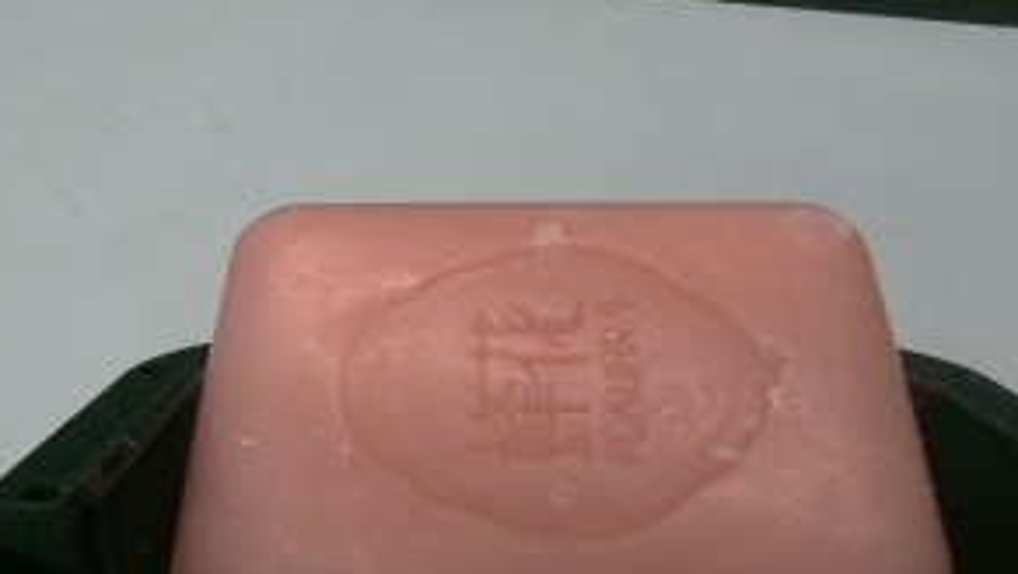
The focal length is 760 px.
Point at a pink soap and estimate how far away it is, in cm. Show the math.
Location: (557, 467)
Edge pixels: (197, 441), (918, 441)
Apparent size = 918 − 197 = 721 px
Physical size ≈ 7.2 cm
Depth = focal length × physical size ÷ apparent size = 760 × 7.2 ÷ 721 = 7.6 cm
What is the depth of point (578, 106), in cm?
31.2
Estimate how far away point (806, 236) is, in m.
0.08
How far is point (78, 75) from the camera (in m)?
0.37
